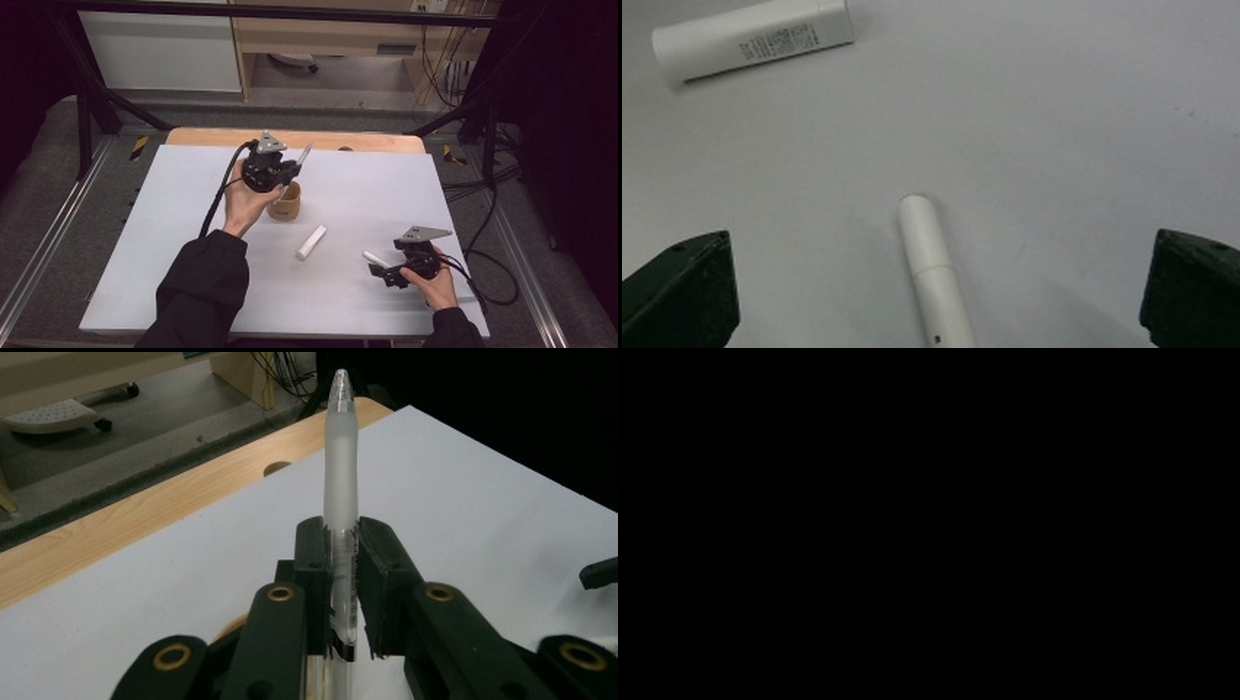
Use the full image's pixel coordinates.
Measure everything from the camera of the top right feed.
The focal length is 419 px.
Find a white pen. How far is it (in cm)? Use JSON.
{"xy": [941, 310], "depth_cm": 11.4}
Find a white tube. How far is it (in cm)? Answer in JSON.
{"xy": [751, 35], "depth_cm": 18.5}
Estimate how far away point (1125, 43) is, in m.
0.170
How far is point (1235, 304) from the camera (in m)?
0.066
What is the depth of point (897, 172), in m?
0.155
